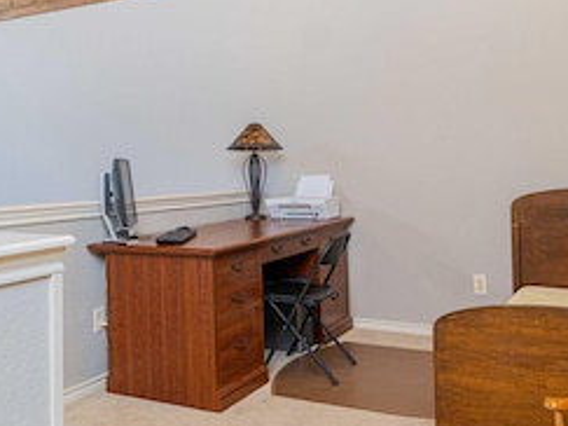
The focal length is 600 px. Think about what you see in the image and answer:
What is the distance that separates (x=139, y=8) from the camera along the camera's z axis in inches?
185

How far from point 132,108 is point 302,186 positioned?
5.67 feet

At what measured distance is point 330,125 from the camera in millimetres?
4070

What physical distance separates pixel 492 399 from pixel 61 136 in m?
4.31

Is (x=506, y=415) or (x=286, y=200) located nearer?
(x=506, y=415)

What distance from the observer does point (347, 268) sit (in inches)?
161

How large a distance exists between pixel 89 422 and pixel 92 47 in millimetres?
3292

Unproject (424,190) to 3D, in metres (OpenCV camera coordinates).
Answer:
(0.89, -0.16, 3.83)

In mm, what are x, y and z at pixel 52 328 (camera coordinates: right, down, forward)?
(-496, 237, 1338)

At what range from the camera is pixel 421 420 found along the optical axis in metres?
2.69

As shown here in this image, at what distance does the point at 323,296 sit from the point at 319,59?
1691 millimetres

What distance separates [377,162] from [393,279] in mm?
758

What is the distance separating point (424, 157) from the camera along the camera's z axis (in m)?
3.81

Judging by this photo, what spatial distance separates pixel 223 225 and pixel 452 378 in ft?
6.23

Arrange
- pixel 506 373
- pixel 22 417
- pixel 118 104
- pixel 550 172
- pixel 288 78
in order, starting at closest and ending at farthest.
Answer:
pixel 22 417 < pixel 506 373 < pixel 550 172 < pixel 288 78 < pixel 118 104

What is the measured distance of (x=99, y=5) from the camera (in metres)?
4.88

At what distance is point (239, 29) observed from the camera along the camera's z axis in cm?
430

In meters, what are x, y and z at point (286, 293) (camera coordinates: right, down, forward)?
(0.01, 0.39, 3.22)

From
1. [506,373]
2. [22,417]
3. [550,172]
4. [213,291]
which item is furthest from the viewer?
[550,172]

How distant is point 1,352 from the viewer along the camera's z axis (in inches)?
48.4

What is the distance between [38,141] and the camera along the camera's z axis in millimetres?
5357

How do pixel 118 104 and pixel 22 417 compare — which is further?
pixel 118 104
